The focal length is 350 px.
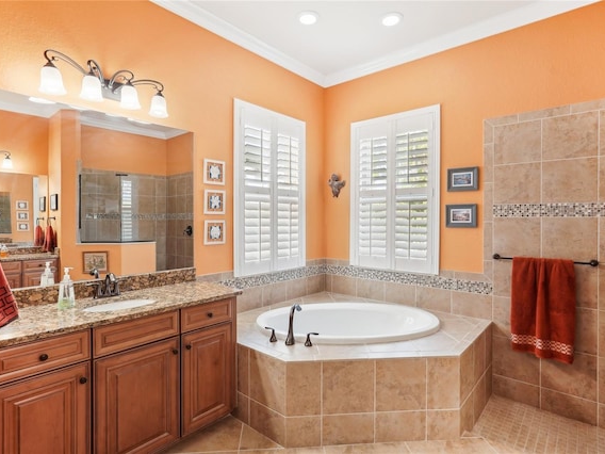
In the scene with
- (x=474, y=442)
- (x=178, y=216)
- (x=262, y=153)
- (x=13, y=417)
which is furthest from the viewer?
(x=262, y=153)

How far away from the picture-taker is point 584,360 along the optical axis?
2.51 m

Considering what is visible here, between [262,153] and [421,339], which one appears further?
[262,153]

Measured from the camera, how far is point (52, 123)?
2.12m

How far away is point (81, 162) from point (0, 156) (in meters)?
0.40

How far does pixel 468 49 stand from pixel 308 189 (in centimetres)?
194

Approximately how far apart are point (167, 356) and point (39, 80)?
176cm

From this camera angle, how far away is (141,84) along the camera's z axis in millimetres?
2479

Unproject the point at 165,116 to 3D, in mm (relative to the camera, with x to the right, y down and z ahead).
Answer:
(-990, -797, 2550)

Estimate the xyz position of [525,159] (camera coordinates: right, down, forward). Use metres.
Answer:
(1.72, -0.52, 2.72)

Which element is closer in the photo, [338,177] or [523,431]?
[523,431]

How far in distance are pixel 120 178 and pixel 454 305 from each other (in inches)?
113

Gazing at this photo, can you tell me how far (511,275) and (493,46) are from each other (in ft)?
6.11

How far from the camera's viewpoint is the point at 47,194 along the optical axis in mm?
2091

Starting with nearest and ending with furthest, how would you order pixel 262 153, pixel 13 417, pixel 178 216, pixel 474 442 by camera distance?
pixel 13 417
pixel 474 442
pixel 178 216
pixel 262 153

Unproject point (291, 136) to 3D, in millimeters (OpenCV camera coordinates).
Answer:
(-115, -922, 3617)

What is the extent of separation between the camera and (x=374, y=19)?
2844 millimetres

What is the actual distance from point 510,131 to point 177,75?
2.63m

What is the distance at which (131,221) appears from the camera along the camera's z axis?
2.52 meters

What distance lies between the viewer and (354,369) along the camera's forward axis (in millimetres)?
2208

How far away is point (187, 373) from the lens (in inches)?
84.6

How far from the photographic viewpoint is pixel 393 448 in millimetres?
2164

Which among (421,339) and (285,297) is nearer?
(421,339)
